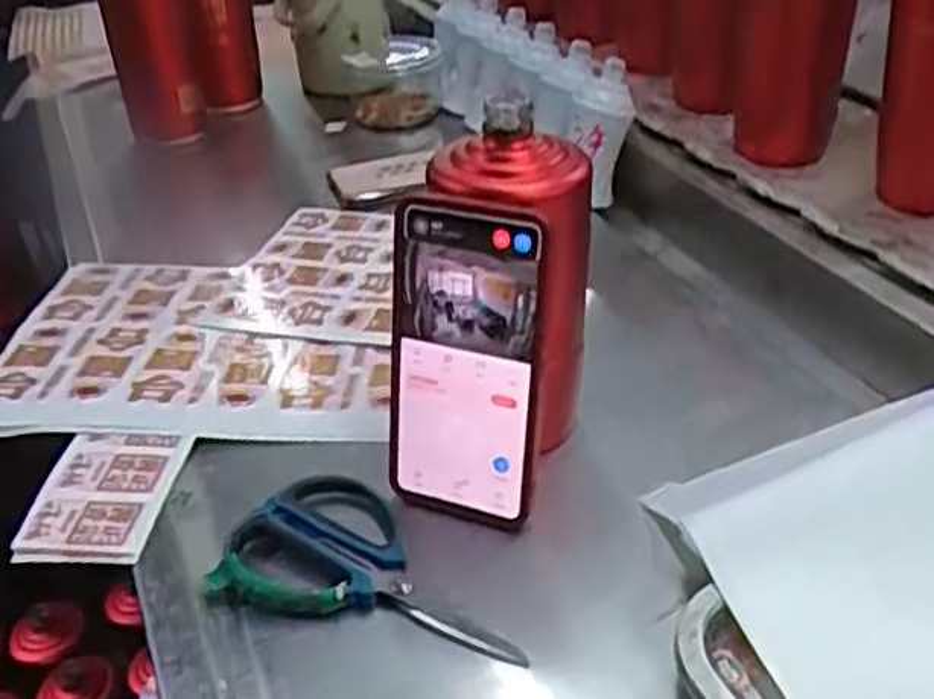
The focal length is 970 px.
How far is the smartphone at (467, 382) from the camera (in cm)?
49.2
